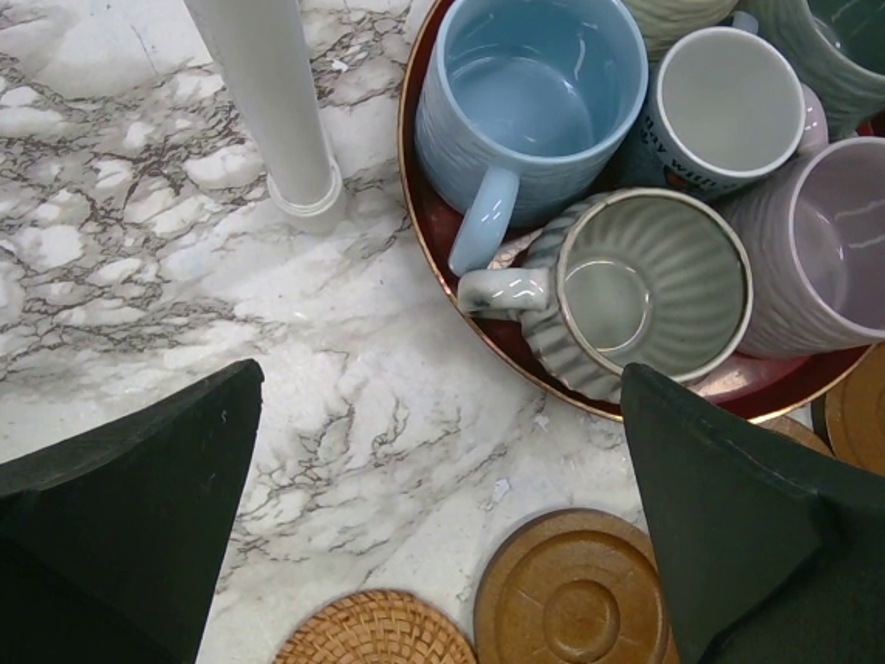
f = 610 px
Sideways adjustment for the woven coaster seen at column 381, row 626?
Left: 3.5 centimeters

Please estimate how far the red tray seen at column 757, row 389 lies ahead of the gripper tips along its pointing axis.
9.4 centimeters

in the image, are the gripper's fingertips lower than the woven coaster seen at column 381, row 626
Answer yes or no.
No

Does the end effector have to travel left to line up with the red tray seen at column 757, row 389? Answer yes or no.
No

